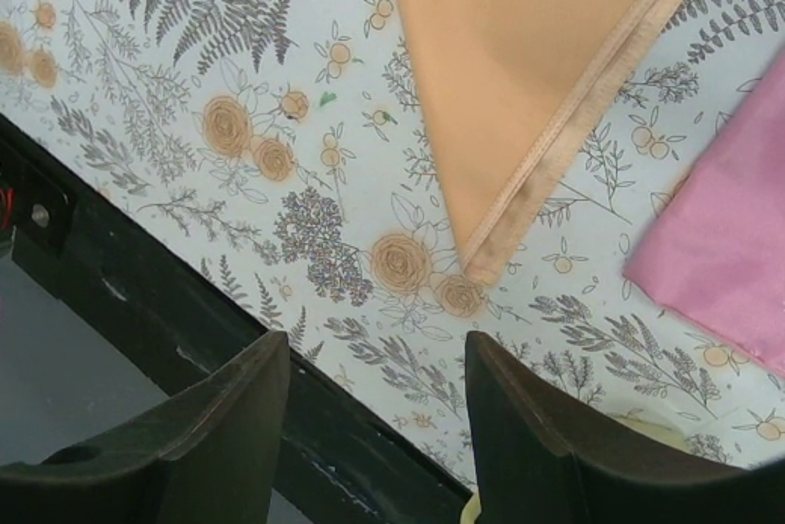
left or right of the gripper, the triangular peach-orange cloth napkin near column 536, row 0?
right
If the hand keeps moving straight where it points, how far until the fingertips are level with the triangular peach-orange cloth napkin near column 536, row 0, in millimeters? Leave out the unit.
201
